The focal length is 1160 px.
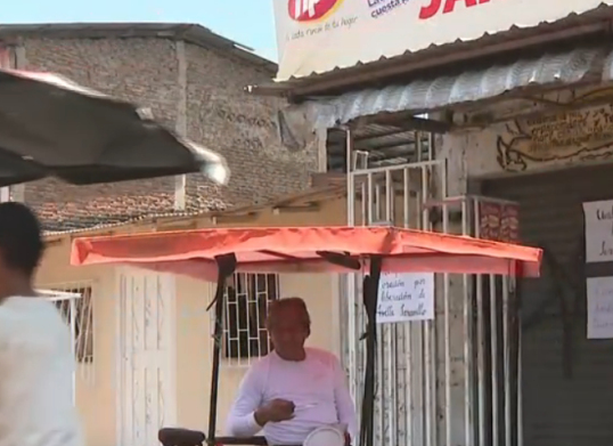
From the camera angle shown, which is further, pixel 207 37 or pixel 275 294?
pixel 207 37

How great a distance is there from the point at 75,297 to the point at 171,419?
75.2 inches

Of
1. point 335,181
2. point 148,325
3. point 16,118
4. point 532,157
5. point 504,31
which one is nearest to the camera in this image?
point 16,118

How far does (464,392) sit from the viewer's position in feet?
31.6

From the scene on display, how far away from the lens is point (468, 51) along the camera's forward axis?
824 centimetres

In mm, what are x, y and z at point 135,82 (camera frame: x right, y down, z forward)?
(-2813, -2299, 18938)

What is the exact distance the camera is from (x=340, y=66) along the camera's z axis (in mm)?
9052

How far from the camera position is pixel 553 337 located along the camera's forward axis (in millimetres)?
9773

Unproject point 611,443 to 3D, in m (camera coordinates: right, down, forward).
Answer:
(2.45, 1.77, 9.39)

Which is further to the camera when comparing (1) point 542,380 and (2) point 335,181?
(2) point 335,181

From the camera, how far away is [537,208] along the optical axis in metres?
9.82

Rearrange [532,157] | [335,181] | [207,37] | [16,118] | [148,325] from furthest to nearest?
[207,37] → [148,325] → [335,181] → [532,157] → [16,118]

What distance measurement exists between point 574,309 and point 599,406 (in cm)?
80

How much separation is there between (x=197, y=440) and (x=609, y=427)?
14.4 feet

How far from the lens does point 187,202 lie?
18741 mm

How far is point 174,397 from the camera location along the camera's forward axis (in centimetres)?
1353

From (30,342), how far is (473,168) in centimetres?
711

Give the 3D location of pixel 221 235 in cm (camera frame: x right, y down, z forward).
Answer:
(-39, 6, 538)

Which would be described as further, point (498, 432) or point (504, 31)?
point (498, 432)

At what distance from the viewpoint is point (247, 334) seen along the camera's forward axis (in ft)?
42.4

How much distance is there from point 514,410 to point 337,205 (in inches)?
151

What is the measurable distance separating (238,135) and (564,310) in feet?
36.2

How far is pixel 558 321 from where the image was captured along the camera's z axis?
9.72 meters
